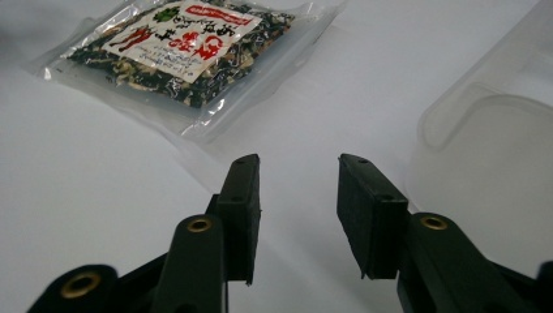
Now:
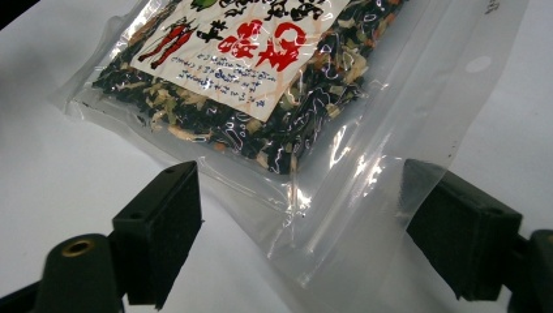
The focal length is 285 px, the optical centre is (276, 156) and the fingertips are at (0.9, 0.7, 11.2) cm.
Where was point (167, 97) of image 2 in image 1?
[129, 67]
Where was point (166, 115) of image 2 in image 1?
[127, 77]
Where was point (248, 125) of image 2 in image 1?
[181, 84]
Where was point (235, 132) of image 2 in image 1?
[173, 87]
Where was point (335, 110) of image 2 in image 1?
[232, 80]
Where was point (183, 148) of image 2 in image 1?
[135, 96]
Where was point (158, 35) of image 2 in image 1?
[126, 33]
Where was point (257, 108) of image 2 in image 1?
[188, 76]
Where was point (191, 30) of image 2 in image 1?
[151, 32]
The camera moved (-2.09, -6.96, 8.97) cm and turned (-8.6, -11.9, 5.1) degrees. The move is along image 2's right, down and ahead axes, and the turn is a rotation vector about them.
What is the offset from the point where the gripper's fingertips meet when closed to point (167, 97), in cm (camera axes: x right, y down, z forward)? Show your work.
Same point in image 1: (129, 67)
Lens distortion: small
With the camera's turn undone = (129, 67) rotated by (8.6, 11.9, -5.1) degrees = (183, 38)
Disparity in y = 38 - 97 = -59 px
Pixels from centre = 38 - 156 = -118 px
Depth = (focal length * move down - pixels from centre * move ahead) / disparity = (285 * (-6.96) - (-118) * 8.97) / (-59) = (-1983.6 - (-1058.46)) / (-59) = -925.14 / (-59) = 15.7 cm
Right of the camera = (x - centre x) * depth / focal length = (167 - 276) * 15.7 / 285 = -6.0 cm
Down from the camera = (y - centre y) * depth / focal length = (97 - 156) * 15.7 / 285 = -3.3 cm
Offset = (right, down, depth) - fingertips = (-6.0, -3.3, 15.7) - (0.9, 0.7, 11.2) = (-6.9, -4.0, 4.5) cm
Between the fingers? no
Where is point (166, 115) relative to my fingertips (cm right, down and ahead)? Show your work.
Same point in image 1: (127, 77)
Lens distortion: small
With the camera's turn undone = (127, 77) rotated by (8.6, 11.9, -5.1) degrees = (183, 48)
Disparity in y = 48 - 115 = -67 px
Pixels from centre = 48 - 156 = -108 px
Depth = (focal length * move down - pixels from centre * move ahead) / disparity = (285 * (-6.96) - (-108) * 8.97) / (-67) = (-1983.6 - (-968.76)) / (-67) = -1014.84 / (-67) = 15.1 cm
Right of the camera = (x - centre x) * depth / focal length = (166 - 276) * 15.1 / 285 = -5.8 cm
Down from the camera = (y - centre y) * depth / focal length = (115 - 156) * 15.1 / 285 = -2.2 cm
Offset = (right, down, depth) - fingertips = (-5.8, -2.2, 15.1) - (0.9, 0.7, 11.2) = (-6.7, -2.9, 3.9) cm
Between the fingers? no
